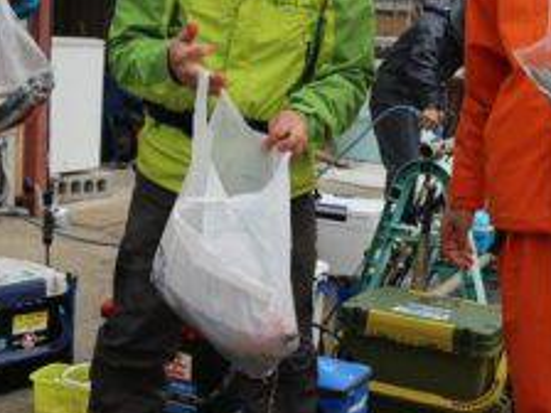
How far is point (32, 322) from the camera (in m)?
3.877
